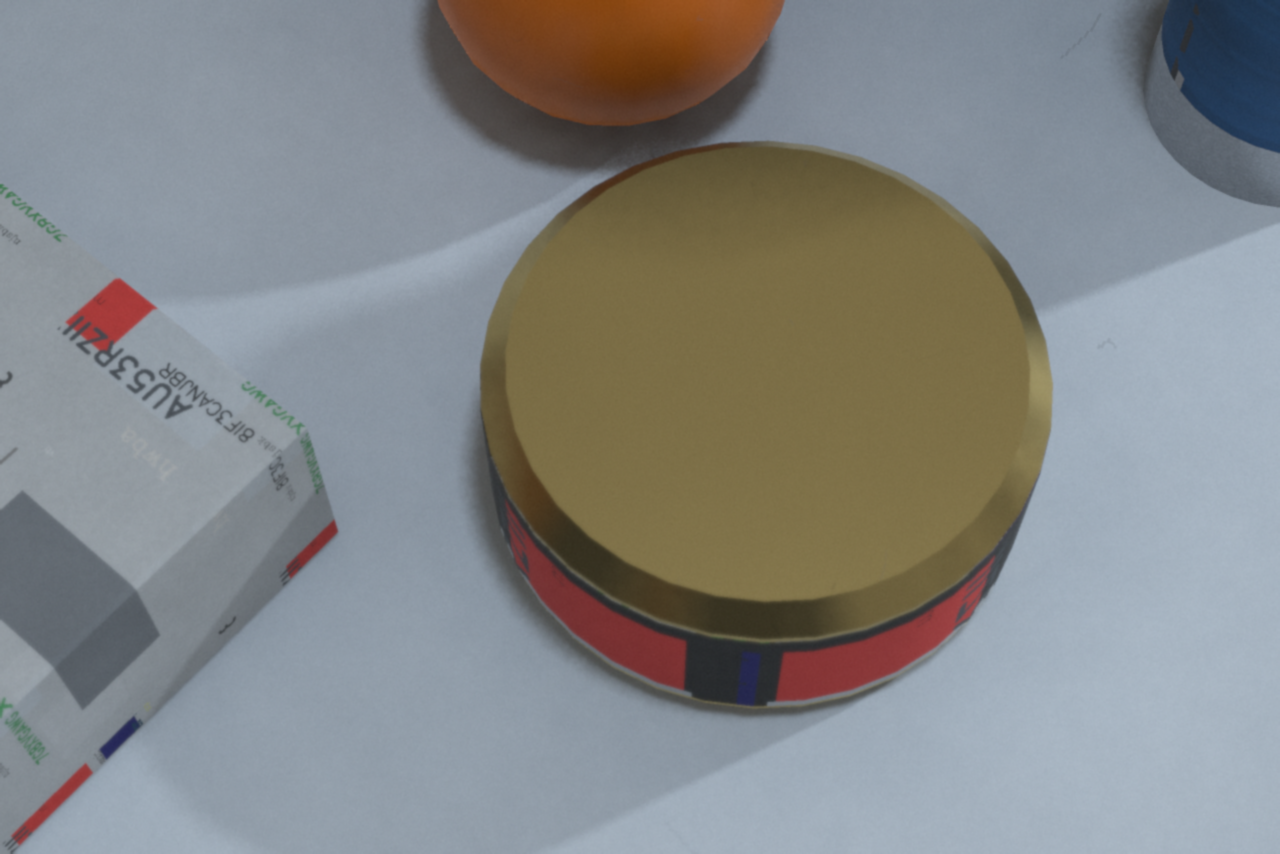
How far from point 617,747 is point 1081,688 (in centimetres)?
7.2

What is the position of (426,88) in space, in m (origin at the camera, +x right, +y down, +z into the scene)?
(-0.038, -0.061, 0.369)

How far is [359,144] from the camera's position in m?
0.363

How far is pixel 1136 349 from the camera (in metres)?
0.343

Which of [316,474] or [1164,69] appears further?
[1164,69]

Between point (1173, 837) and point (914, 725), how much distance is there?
41 millimetres

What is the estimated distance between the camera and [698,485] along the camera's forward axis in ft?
0.958

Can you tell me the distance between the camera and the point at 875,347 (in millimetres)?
303

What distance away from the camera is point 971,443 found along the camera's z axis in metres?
0.295

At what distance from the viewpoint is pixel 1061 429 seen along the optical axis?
1.102ft

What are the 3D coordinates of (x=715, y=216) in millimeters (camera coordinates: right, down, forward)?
(12, -32, 314)

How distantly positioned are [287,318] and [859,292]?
100mm

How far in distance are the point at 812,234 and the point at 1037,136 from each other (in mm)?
72

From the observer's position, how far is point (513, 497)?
0.969ft

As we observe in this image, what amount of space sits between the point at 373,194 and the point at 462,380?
41mm

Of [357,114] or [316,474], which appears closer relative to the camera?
[316,474]

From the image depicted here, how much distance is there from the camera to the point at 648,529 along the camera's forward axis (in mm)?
289

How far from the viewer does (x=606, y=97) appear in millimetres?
336

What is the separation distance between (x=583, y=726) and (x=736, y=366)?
0.060 metres

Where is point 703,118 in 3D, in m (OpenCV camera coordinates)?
(0.011, -0.055, 0.366)

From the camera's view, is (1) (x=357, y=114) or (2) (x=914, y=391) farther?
(1) (x=357, y=114)
